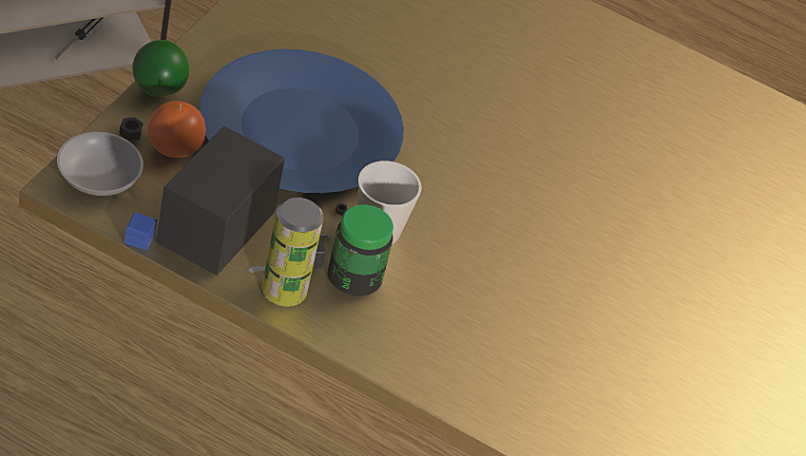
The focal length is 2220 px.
<question>Depth reading at the cup at pixel [390, 191]?
A) 2.7 metres
B) 5.8 metres
C) 1.2 metres</question>
<answer>A)</answer>
<question>Please compute the straight-line distance between the spot at pixel [280, 396] and the block at pixel [141, 231].
A) 0.3 metres
B) 1.1 metres
C) 0.5 metres
D) 0.7 metres</question>
<answer>B)</answer>
<question>Guess how far the spot at pixel [142, 201] is from the lens.
A) 1.2 metres
B) 2.6 metres</question>
<answer>B)</answer>
<question>What's the range from the camera to the ball at pixel [161, 68]?
A) 2.7 metres
B) 5.8 metres</question>
<answer>A)</answer>
